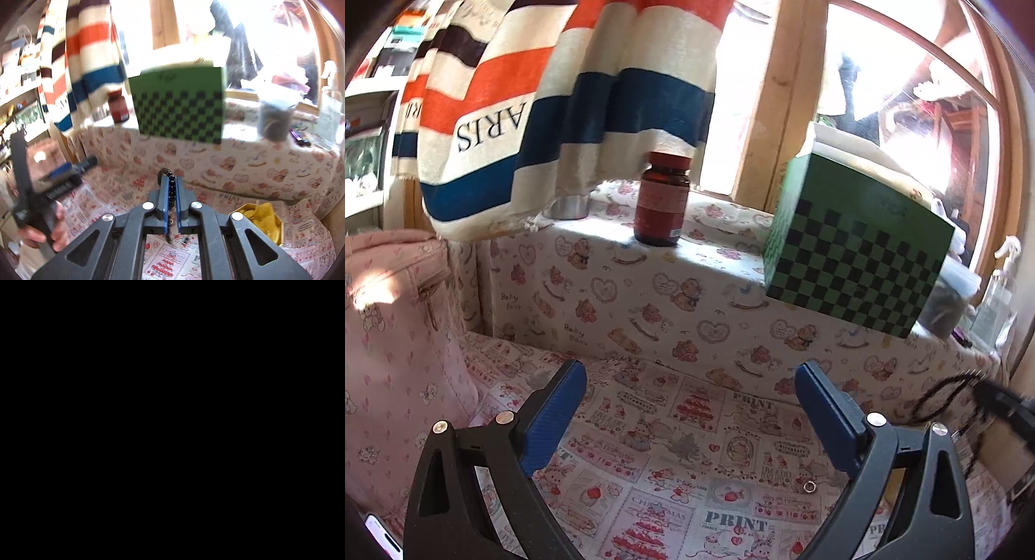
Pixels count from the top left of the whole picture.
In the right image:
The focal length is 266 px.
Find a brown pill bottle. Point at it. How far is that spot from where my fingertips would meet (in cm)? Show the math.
Where the fingertips would meet: at (688, 356), depth ≈ 13.1 cm
Brown pill bottle: at (663, 200), depth ≈ 26.4 cm
Ahead = object depth − fingertip depth = 26.4 − 13.1 = 13.3 cm
Right of the fingertips ≈ -2.6 cm
Down from the fingertips ≈ -12.5 cm
Total distance = √(ahead² + right² + down²) = √(13.3² + (-2.6)² + (-12.5)²) = 18.4 cm
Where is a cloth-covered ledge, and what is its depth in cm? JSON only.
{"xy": [604, 276], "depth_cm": 28.6}
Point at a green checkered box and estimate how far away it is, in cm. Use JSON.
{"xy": [858, 255], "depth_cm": 19.2}
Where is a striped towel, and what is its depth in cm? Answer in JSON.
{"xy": [552, 108], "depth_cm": 16.5}
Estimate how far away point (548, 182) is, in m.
0.195
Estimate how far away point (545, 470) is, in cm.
15.4
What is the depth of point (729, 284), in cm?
25.8
